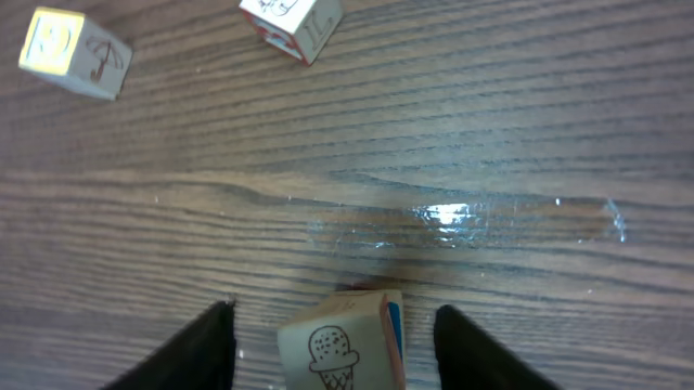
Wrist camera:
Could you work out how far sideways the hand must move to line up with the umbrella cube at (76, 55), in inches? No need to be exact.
From here, 5 inches to the left.
